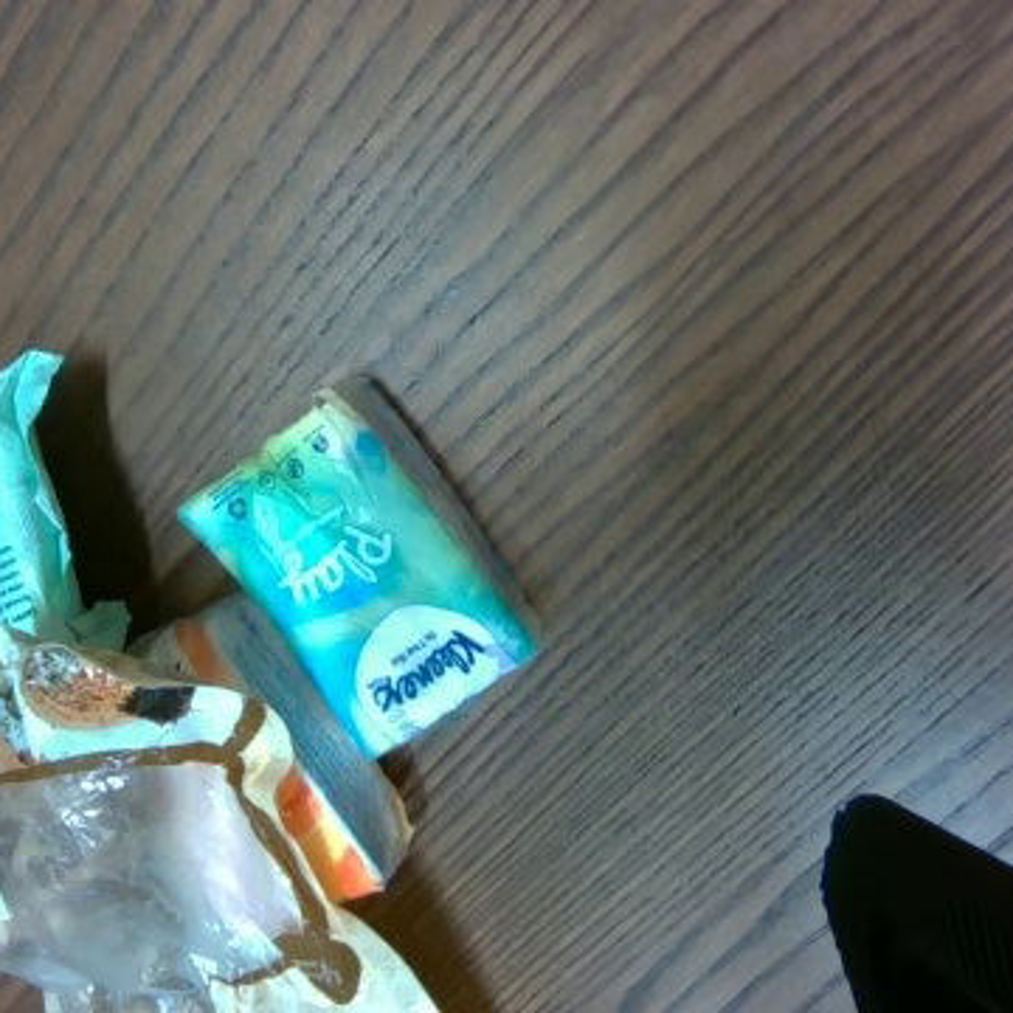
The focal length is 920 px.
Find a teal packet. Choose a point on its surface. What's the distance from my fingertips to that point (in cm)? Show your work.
Where the fingertips would meet: at (392, 838), depth ≈ 9.5 cm
Teal packet: at (336, 524), depth ≈ 19.7 cm
Ahead = object depth - fingertip depth = 19.7 - 9.5 = 10.2 cm
Right of the fingertips ≈ -1.2 cm
Down from the fingertips ≈ -3.0 cm
Total distance = √(ahead² + right² + down²) = √(10.2² + (-1.2)² + (-3.0)²) = 10.7 cm
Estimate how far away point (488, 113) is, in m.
0.205
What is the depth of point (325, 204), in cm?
21.6
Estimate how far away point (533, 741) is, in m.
0.228
